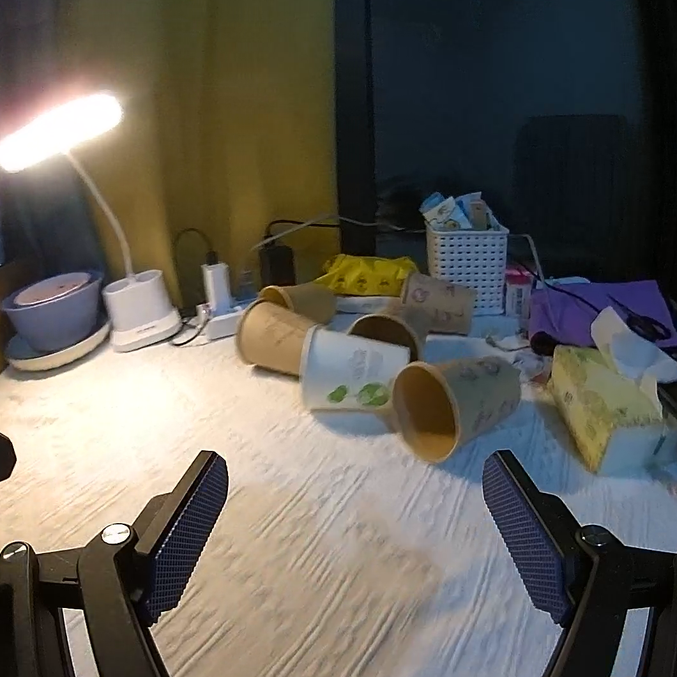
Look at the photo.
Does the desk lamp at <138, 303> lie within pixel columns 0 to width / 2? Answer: Yes
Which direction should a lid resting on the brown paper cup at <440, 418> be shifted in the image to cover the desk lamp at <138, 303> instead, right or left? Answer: Left
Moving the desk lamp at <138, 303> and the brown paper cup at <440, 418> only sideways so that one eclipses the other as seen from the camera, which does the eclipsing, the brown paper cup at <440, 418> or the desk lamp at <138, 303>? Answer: The brown paper cup
